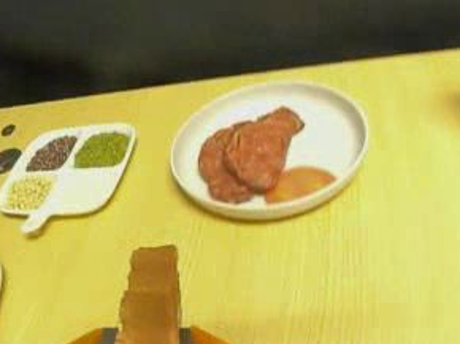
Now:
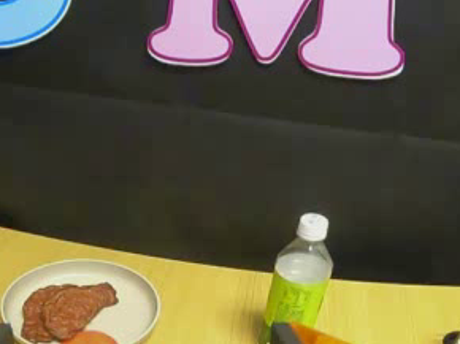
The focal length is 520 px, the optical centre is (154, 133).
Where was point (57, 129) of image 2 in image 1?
out of view
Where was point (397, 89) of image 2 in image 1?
out of view
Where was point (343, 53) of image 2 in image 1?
out of view
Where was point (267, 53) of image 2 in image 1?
out of view
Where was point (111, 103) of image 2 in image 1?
out of view
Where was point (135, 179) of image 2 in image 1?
out of view
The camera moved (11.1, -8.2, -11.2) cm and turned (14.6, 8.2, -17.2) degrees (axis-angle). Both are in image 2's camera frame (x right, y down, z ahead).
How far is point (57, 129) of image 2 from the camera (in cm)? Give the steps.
Same point in image 1: out of view, so can't triangulate
Depth by eye ≈ 78.5 cm
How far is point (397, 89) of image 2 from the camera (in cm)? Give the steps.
Same point in image 1: out of view, so can't triangulate
Depth by eye ≈ 65.4 cm
